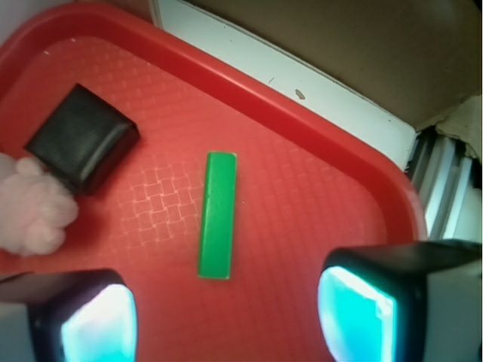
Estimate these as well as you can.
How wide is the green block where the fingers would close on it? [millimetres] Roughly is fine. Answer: 16
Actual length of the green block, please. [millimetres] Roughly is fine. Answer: 64
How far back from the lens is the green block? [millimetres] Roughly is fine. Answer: 127
